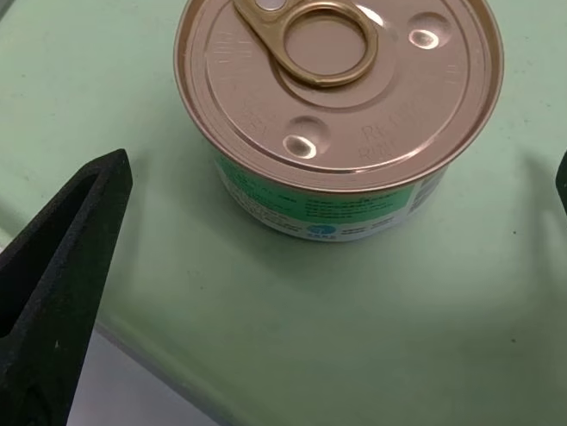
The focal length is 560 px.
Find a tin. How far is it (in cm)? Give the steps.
Location: (341, 51)
Edges: (209, 140), (485, 2)
Size in pixels = √((485 − 209)² + (140 − 2)²) = 309 px
Physical size ≈ 6.4 cm
Depth = focal length × physical size / size in pixels = 560 × 6.4 / 309 = 11.6 cm
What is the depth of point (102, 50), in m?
0.16
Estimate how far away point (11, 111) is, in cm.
15.0
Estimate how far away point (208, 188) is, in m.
0.14
